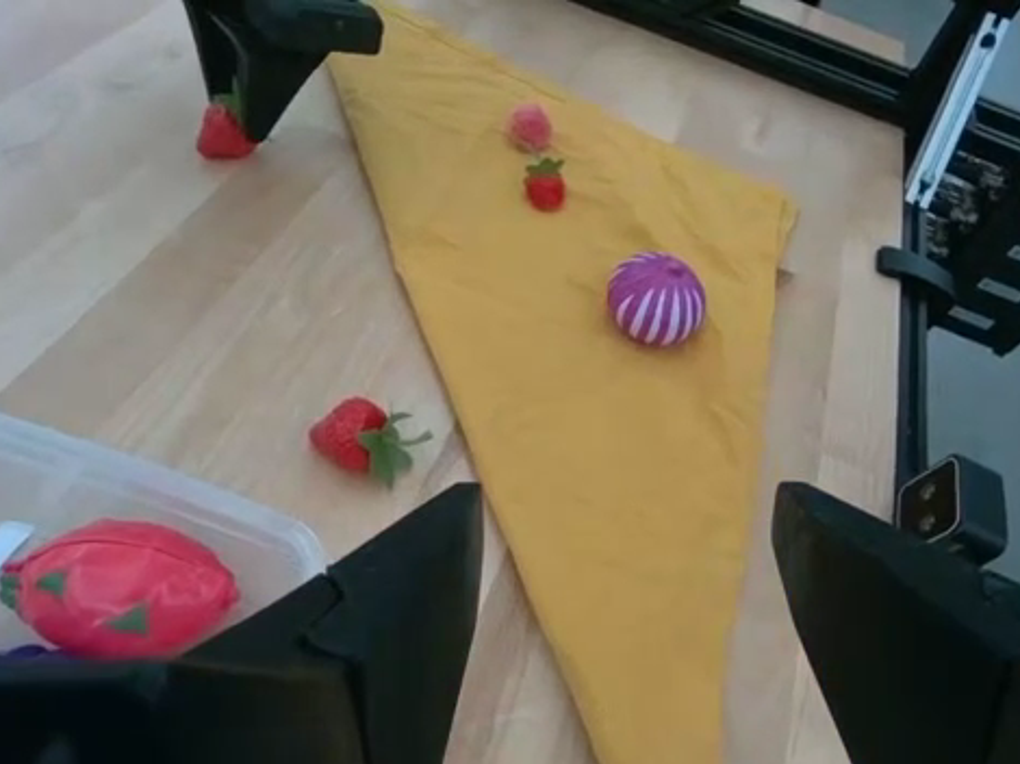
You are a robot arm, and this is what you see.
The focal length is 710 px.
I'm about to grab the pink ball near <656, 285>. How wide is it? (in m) About 0.052 metres.
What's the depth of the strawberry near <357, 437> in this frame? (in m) Around 0.305 metres.
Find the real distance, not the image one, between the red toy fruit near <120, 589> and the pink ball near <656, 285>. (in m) ~0.273 metres
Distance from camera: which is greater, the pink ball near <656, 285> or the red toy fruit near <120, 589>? The pink ball.
